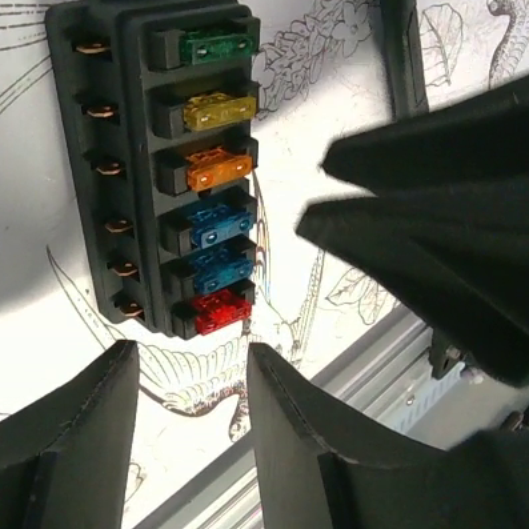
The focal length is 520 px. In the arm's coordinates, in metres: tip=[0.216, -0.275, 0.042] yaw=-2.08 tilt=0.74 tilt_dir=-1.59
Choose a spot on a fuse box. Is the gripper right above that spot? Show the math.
Fuse box: at (151, 53)
Going straight down, the gripper lands at: (142, 325)
Error right in the image ≈ 0.004 m
Error up in the image ≈ 0.078 m
Image right, in the arm's axes = (cos(yaw), sin(yaw)) = (cos(-2.08), sin(-2.08)) = (-0.487, -0.873)
Image up, in the arm's axes = (-sin(yaw), cos(yaw)) = (0.873, -0.487)
Move = error right × image right + error up × image up = 0.004 × (-0.487, -0.873) + 0.078 × (0.873, -0.487) = (0.066, -0.041) m
Target = tip + move = (0.216, -0.275) + (0.066, -0.041) = (0.282, -0.316) m
Distance to move = √(0.066² + (-0.041)²) = 0.078 m
Lined up (within 0.02 m)? 0.078 ≥ 0.02, so no
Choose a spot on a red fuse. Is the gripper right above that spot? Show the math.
Red fuse: at (223, 307)
Going straight down, the gripper lands at: (142, 325)
Error right in the image ≈ 0.023 m
Error up in the image ≈ 0.005 m
Image right, in the arm's axes = (cos(yaw), sin(yaw)) = (cos(-2.08), sin(-2.08)) = (-0.487, -0.873)
Image up, in the arm's axes = (-sin(yaw), cos(yaw)) = (0.873, -0.487)
Move = error right × image right + error up × image up = 0.023 × (-0.487, -0.873) + 0.005 × (0.873, -0.487) = (-0.007, -0.023) m
Target = tip + move = (0.216, -0.275) + (-0.007, -0.023) = (0.209, -0.298) m
Distance to move = √((-0.007)² + (-0.023)²) = 0.024 m
Lined up (within 0.02 m)? 0.024 ≥ 0.02, so no
